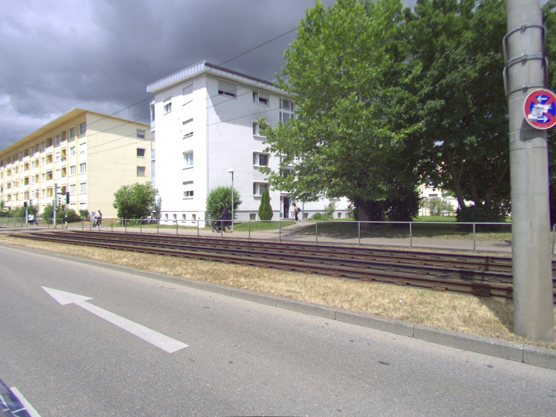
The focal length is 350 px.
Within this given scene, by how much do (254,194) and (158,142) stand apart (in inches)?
437

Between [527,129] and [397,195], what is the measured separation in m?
7.31

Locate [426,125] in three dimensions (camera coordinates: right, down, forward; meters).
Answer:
(6.11, -3.30, 14.50)

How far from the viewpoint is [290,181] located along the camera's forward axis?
743 inches

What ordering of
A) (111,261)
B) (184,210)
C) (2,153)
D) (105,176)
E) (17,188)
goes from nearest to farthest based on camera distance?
1. (111,261)
2. (184,210)
3. (105,176)
4. (17,188)
5. (2,153)

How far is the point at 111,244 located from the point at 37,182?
5584 cm

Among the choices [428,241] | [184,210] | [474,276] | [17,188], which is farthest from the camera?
[17,188]

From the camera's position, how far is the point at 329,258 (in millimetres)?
11668

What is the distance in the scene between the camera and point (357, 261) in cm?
964

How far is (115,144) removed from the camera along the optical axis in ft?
157

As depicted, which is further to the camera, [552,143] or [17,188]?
[17,188]

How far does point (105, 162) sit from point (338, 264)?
149 ft

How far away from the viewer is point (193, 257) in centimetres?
1143

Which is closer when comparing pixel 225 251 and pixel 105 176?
pixel 225 251

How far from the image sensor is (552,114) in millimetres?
16092

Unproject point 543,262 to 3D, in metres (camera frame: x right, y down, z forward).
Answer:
(7.16, 1.41, 9.63)

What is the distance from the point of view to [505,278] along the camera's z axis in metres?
7.51

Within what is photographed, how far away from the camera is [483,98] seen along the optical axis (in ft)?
13.2

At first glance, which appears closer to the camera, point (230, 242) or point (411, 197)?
point (230, 242)

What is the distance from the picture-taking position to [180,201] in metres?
30.6

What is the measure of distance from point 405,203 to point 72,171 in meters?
46.6

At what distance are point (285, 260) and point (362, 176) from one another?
7.98 meters

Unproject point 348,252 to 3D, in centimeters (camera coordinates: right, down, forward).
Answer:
(260, 157, 1298)
